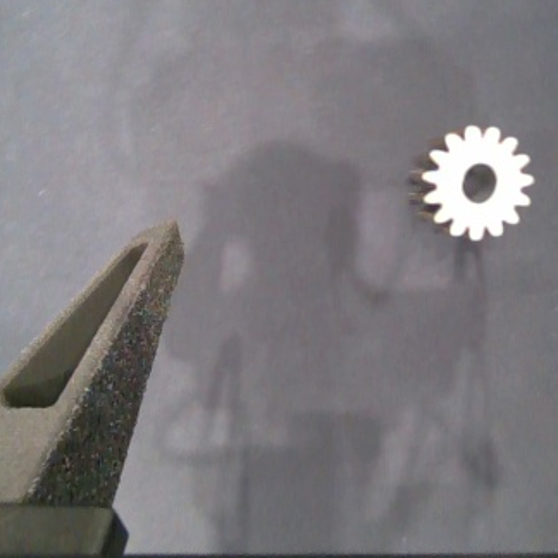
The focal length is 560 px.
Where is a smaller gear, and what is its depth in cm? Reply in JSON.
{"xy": [479, 155], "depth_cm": 22.0}
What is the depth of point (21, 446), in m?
0.070
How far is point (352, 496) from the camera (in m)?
0.242
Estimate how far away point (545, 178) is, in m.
0.235
